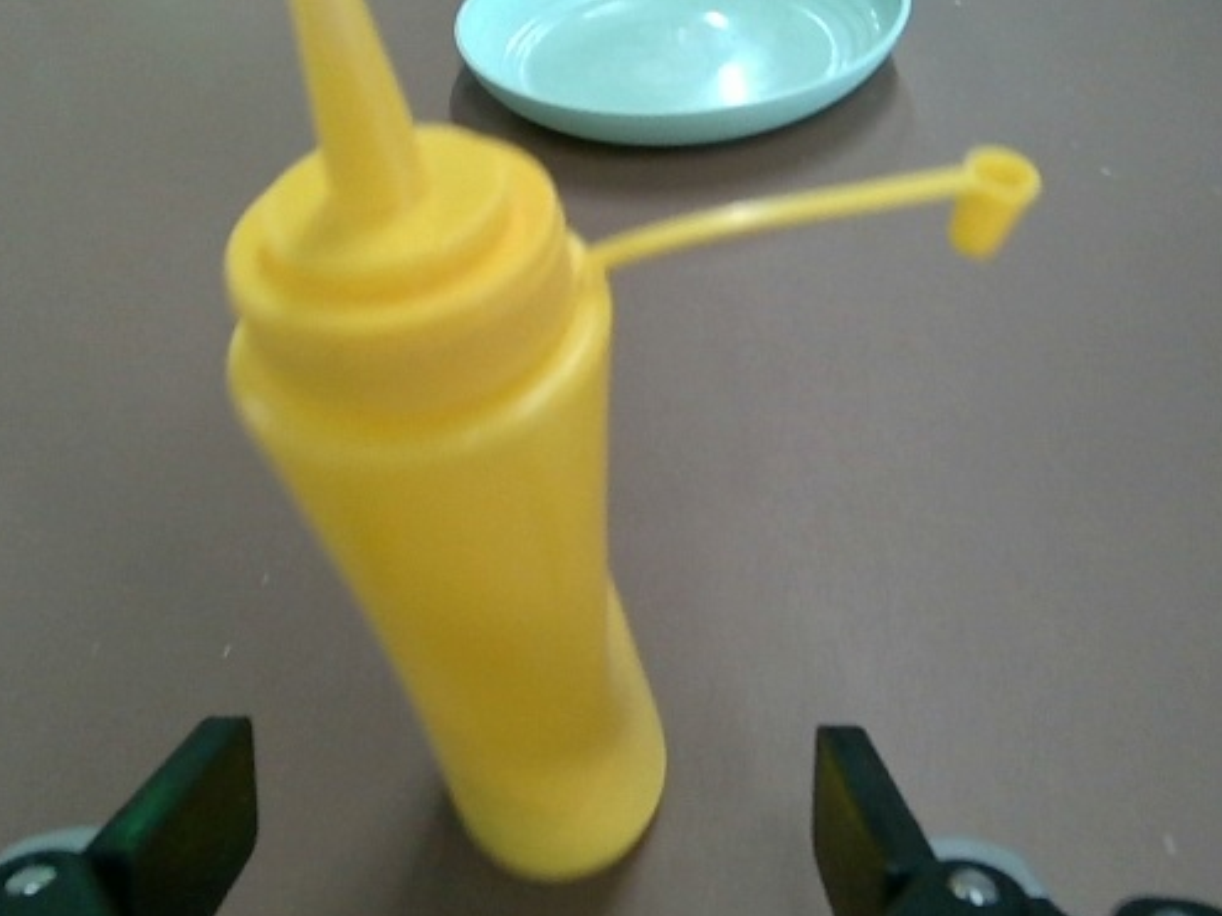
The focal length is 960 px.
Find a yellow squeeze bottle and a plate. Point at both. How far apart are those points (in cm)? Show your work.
Yellow squeeze bottle: pixel (420, 341), depth ≈ 9.1 cm
Plate: pixel (685, 28), depth ≈ 44.2 cm
Offset in the image plane ≈ 17.5 cm
Depth offset = 44.2 - 9.1 = 35.1 cm
Distance = sqrt(offset in the image plane^2 + depth offset^2) = sqrt(17.5^2 + 35.1^2) = 39.2 cm
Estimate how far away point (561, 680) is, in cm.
13.9
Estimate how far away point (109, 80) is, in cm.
47.6
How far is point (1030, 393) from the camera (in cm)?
27.7
